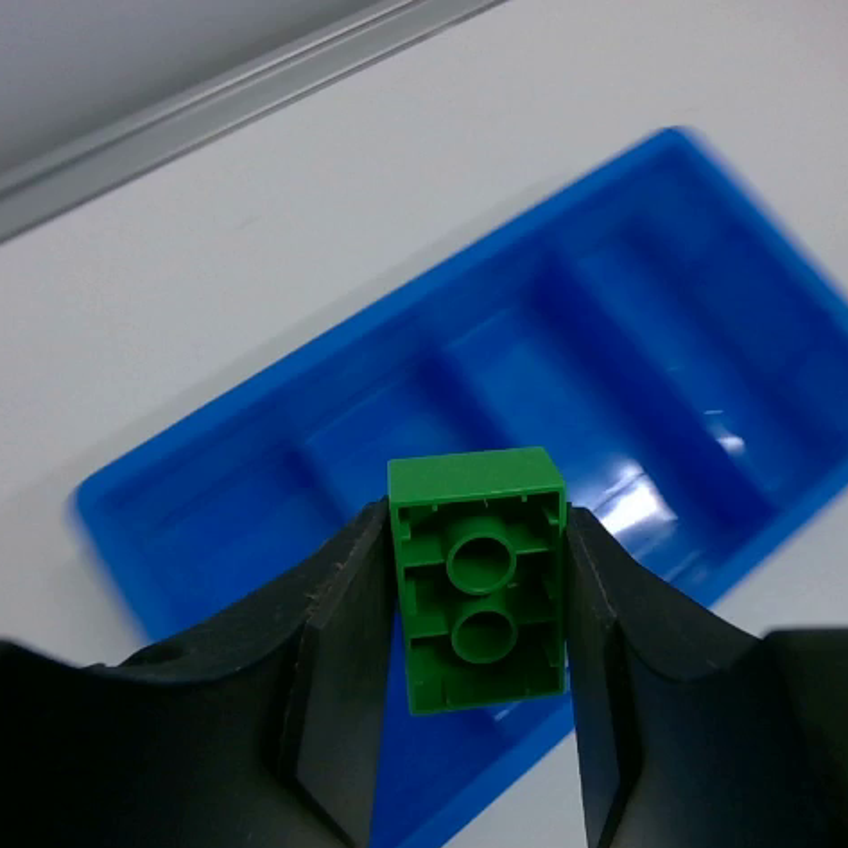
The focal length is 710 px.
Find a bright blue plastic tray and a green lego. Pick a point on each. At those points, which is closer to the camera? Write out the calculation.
Bright blue plastic tray: pixel (635, 330), depth: about 42.6 cm
Green lego: pixel (475, 519), depth: about 12.8 cm
Compare the depths: 12.8 < 42.6
Closer: green lego
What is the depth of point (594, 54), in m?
0.498
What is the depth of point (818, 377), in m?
0.359
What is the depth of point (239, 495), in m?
0.368
